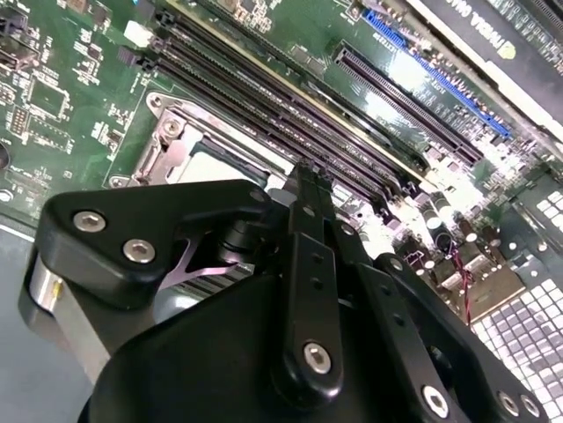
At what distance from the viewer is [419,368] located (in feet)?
0.229

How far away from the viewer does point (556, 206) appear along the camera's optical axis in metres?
0.174

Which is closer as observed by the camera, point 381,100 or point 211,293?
point 381,100

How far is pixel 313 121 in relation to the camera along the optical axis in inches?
6.66

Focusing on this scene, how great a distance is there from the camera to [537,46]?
0.479 feet

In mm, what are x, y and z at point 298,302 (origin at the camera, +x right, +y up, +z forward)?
(4, -19, 73)

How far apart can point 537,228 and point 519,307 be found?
43 mm

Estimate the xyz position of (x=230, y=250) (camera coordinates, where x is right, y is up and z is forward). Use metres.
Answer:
(-0.015, -0.013, 0.107)

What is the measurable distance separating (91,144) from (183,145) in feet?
0.169

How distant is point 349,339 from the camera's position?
0.080 m

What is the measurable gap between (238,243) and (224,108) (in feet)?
0.277

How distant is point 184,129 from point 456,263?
0.163 m

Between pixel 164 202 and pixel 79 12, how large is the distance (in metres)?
0.115

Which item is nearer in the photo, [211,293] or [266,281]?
[266,281]

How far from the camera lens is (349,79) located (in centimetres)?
16.0

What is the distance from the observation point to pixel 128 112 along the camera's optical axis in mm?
172

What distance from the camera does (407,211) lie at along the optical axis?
180mm

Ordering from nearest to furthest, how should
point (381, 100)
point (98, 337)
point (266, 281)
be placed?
point (98, 337) → point (266, 281) → point (381, 100)

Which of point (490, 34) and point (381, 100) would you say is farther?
point (381, 100)

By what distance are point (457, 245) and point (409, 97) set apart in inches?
4.15

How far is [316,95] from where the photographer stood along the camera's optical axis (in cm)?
14.1

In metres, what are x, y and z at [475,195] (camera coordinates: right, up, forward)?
(0.110, 0.008, 0.195)

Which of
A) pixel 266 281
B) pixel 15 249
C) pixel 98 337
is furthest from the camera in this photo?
pixel 15 249
